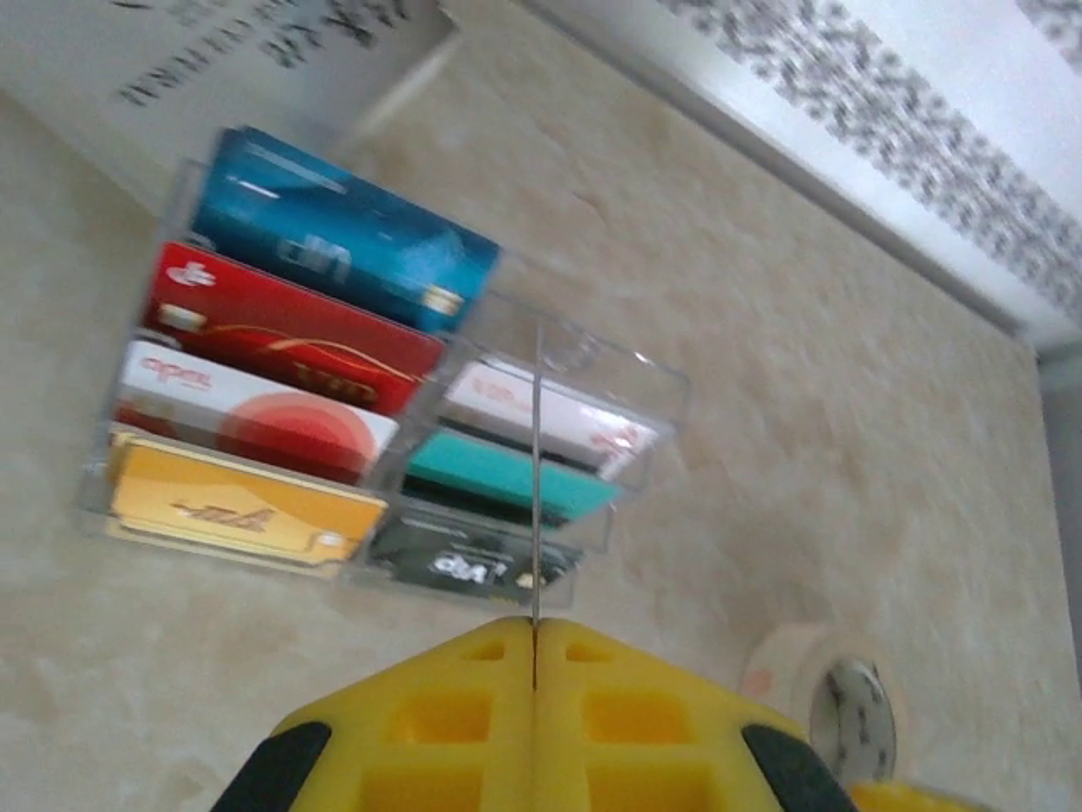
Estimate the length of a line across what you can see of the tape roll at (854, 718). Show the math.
True size ≈ 10.9 cm
Edges: (769, 634), (905, 756)
Size in the image = √((905 − 769)² + (756 − 634)²) = 183 px
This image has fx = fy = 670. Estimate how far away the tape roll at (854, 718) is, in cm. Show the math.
Depth = focal length × true size ÷ size in the image = 670 × 10.9 ÷ 183 = 39.9 cm
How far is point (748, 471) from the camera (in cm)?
43.2
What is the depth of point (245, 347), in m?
0.21
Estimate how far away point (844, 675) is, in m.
0.41
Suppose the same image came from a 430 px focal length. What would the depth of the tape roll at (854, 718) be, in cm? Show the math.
Depth = focal length × true size ÷ size in the image = 430 × 10.9 ÷ 183 = 25.6 cm
